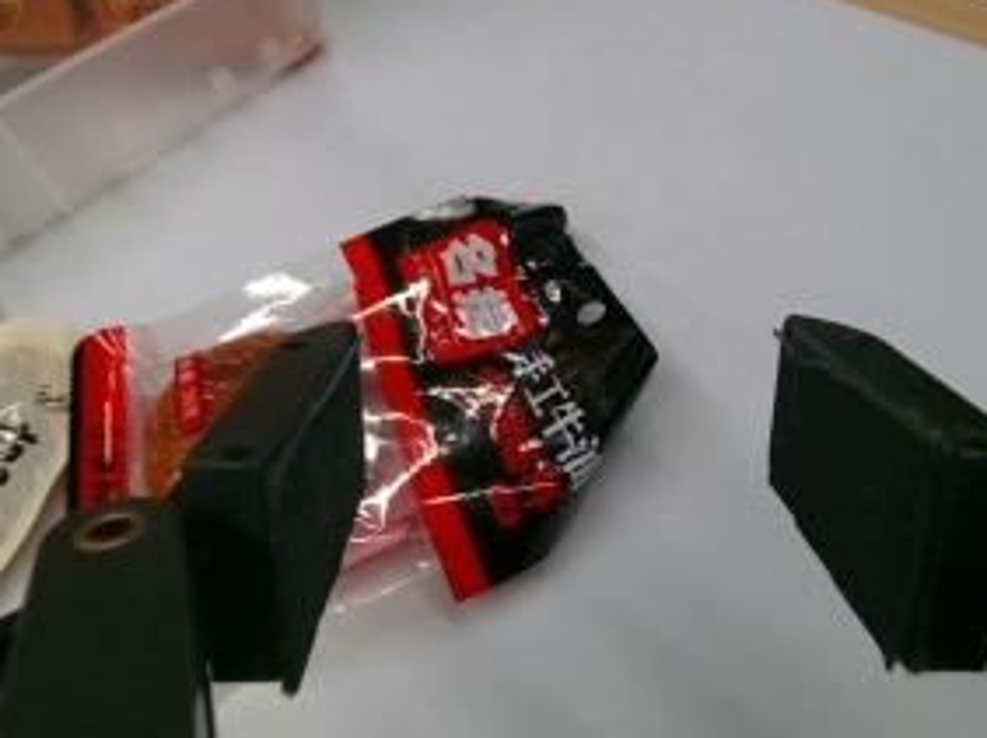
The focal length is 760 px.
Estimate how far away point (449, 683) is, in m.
0.170
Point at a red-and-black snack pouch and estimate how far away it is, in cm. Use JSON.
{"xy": [509, 348], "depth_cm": 20.4}
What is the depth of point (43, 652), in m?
0.052
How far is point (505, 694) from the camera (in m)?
0.168
